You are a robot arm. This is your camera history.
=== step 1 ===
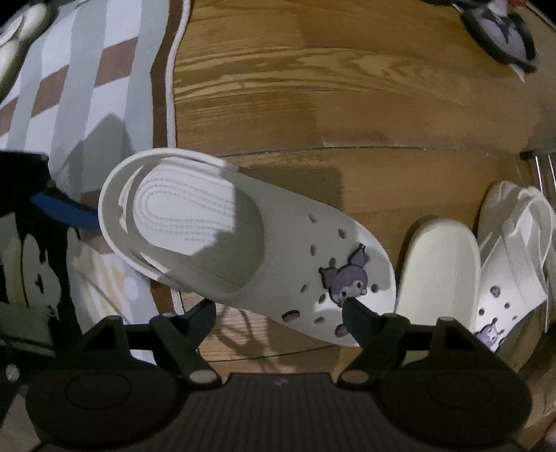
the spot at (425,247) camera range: 226 mm
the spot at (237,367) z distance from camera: 250 mm
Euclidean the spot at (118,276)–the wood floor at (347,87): 323 mm
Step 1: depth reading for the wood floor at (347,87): 251 mm
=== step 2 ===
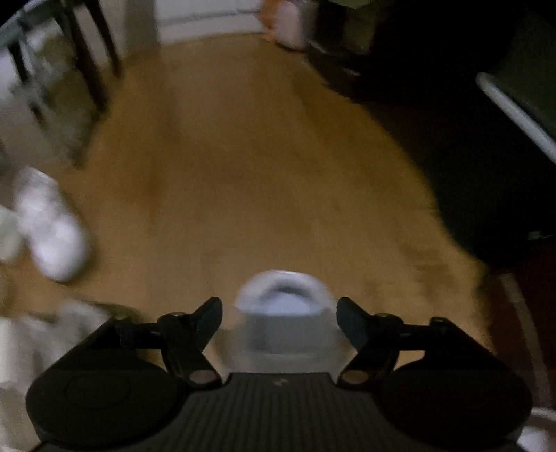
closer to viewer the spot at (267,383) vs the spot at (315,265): The spot at (267,383)
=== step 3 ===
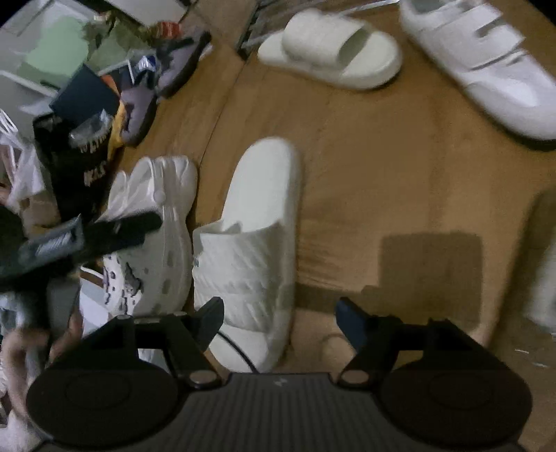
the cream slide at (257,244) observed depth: 226 mm
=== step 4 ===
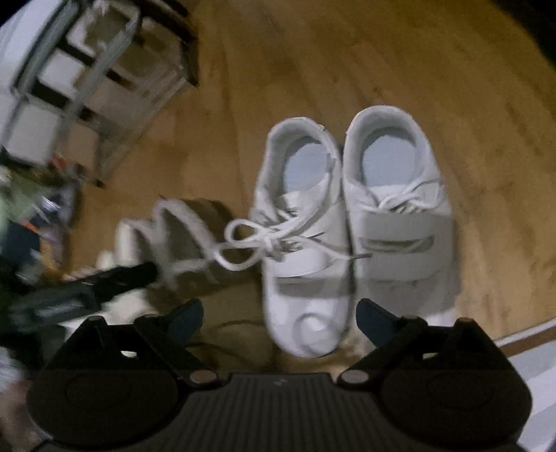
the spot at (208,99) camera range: 464 mm
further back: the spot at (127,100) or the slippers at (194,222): The spot at (127,100)
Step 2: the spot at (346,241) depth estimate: 359 mm
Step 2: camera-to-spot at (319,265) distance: 336 mm
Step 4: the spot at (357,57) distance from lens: 337 mm
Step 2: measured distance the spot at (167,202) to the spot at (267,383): 375 mm
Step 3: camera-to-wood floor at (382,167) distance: 233 mm
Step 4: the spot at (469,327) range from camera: 70 mm
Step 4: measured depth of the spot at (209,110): 454 mm
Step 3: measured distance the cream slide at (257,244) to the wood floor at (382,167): 141 mm
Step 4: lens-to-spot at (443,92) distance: 273 mm
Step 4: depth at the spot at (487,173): 239 mm
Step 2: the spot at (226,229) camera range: 356 mm
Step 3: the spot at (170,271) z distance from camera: 299 mm
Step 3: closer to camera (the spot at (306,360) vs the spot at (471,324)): The spot at (471,324)
